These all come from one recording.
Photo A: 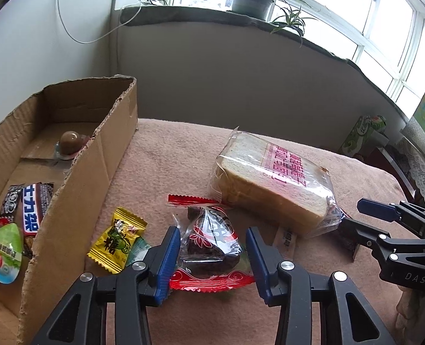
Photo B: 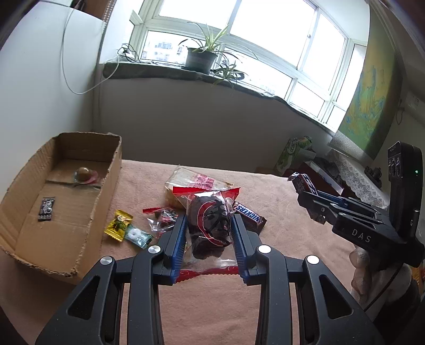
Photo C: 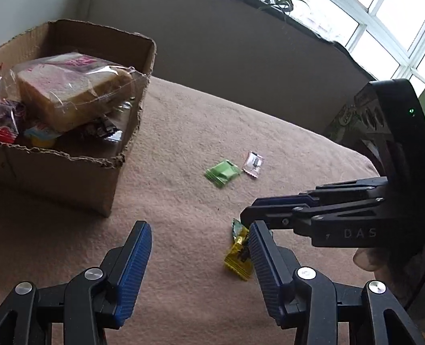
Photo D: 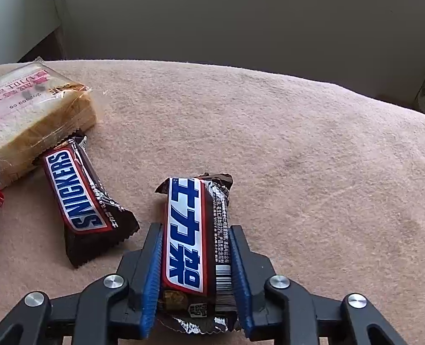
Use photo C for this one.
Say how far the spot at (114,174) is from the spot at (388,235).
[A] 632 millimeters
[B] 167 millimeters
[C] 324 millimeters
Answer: B
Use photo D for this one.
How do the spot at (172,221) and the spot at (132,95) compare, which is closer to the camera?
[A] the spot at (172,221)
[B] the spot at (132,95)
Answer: A
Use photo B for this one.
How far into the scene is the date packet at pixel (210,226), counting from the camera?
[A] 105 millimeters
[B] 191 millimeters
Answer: A
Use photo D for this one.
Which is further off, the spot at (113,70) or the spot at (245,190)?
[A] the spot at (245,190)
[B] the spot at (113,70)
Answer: B
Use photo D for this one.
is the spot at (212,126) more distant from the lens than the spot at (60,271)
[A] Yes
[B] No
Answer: A
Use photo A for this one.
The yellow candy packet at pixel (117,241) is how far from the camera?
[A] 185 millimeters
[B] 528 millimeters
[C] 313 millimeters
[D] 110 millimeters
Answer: D
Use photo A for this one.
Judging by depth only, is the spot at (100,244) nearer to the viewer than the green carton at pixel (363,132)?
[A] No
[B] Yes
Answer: B
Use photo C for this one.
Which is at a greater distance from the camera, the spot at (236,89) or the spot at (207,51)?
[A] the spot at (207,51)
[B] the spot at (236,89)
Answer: B
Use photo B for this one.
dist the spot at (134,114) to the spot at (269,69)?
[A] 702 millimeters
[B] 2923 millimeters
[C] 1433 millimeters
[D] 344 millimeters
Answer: C
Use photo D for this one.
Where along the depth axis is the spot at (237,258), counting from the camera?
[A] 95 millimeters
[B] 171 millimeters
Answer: A
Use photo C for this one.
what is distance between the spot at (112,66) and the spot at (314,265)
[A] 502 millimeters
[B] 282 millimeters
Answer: B
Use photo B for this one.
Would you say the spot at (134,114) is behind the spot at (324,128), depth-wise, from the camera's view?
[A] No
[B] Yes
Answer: A
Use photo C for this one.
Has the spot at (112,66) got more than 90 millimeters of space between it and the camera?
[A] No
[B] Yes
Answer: B
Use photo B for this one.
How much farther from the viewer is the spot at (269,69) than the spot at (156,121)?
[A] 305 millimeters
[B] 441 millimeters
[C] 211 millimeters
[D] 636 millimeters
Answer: D
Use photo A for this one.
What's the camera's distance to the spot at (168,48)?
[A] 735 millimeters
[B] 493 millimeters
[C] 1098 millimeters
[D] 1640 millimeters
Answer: B
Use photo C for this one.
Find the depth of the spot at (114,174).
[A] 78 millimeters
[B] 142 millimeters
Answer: B
